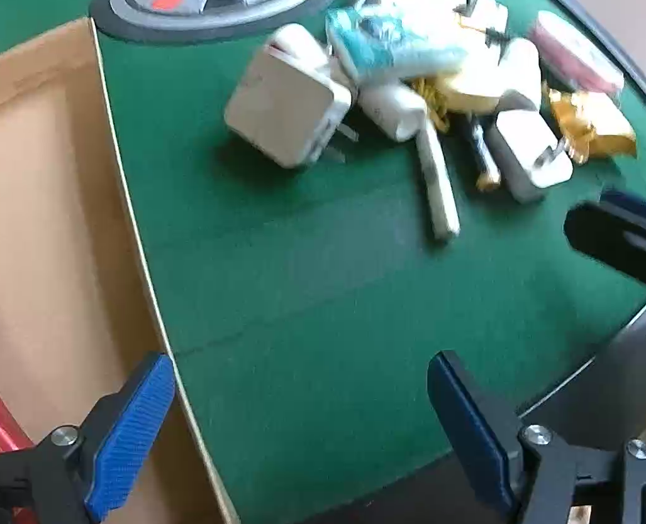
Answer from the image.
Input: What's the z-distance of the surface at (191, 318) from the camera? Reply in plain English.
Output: 17 centimeters.
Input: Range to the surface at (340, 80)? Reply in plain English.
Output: Somewhere near 19 centimeters.
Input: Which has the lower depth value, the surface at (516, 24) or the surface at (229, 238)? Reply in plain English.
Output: The surface at (229, 238) is the nearer one.
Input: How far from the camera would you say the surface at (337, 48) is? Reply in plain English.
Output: Looks like 19 centimeters.
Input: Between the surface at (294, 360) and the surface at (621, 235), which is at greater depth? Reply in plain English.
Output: The surface at (294, 360), by depth.
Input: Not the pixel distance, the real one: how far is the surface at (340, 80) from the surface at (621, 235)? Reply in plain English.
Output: approx 15 centimeters
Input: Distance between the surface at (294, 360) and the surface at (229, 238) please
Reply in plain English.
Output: I'd say 7 centimeters.
